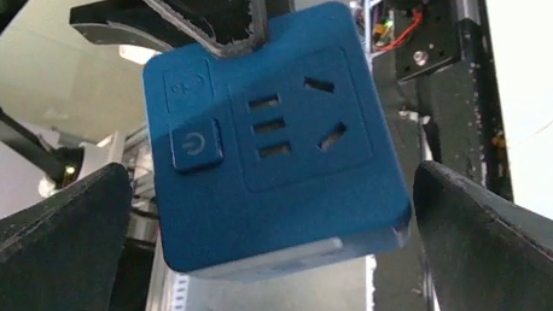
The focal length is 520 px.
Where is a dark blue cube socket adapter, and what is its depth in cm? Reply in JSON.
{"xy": [284, 200], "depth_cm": 12.0}
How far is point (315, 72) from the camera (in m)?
0.13
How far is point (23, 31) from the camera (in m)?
1.60
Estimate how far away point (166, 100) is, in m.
0.14
